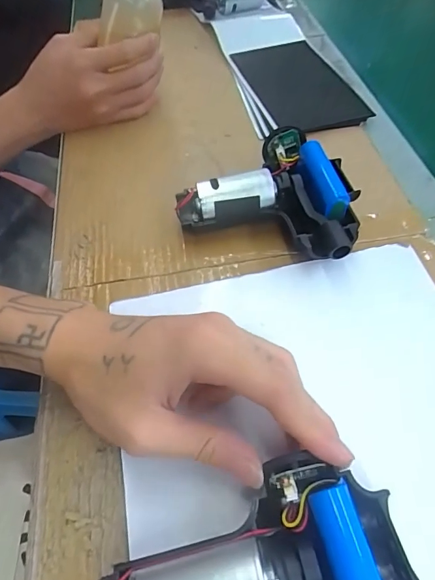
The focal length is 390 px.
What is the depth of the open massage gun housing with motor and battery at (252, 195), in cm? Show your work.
Edge pixels: (176, 194), (358, 237)
Physical span ~ 15.0 cm
Span in pixels = sqrt((358 - 176)**2 + (237 - 194)**2) = 187 px
Depth = focal length * physical span / span in pixels = 390 * 15.0 / 187 = 31.3 cm
